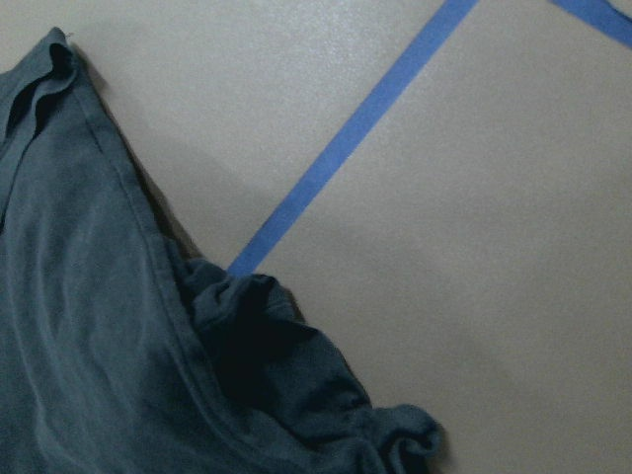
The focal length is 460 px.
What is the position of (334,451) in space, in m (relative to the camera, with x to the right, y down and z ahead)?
(0.006, 0.074, 0.157)

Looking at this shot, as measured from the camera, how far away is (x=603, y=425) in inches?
5.46

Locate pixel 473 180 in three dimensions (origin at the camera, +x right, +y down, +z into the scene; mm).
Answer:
(54, -19, 159)

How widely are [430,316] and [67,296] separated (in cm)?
14.8

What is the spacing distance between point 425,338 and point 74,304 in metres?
0.141

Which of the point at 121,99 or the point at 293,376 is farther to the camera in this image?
the point at 121,99

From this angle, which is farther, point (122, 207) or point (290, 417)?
point (122, 207)

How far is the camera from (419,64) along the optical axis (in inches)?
6.69

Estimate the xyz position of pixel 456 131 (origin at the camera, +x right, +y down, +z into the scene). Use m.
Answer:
(0.050, -0.037, 0.163)

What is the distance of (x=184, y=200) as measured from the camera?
20.4 cm

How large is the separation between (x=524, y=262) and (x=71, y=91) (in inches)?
8.43

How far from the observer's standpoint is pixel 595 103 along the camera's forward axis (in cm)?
14.7

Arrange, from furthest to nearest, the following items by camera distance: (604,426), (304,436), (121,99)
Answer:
(121,99) > (304,436) > (604,426)

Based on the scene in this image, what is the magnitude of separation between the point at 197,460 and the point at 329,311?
7.1 cm

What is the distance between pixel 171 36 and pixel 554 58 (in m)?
0.165

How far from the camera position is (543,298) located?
0.148m

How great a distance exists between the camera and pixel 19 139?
0.218 m

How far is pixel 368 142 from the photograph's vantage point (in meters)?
0.174

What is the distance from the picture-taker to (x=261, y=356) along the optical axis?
17.0 centimetres

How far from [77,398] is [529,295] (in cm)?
17.9

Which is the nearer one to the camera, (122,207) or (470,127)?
(470,127)

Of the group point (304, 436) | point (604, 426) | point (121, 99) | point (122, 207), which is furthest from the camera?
point (121, 99)

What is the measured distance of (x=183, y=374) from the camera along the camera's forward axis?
15.7cm
